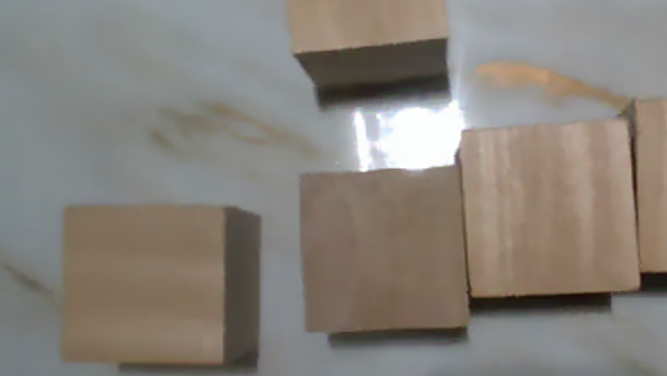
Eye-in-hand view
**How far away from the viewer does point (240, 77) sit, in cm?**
Roughly 34.8 cm.

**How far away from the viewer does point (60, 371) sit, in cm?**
Roughly 35.5 cm.

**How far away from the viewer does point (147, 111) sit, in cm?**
Roughly 35.3 cm.

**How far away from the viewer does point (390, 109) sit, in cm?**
Roughly 33.7 cm.

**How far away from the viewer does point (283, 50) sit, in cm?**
Roughly 34.5 cm.

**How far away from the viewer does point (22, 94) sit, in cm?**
Roughly 36.2 cm.

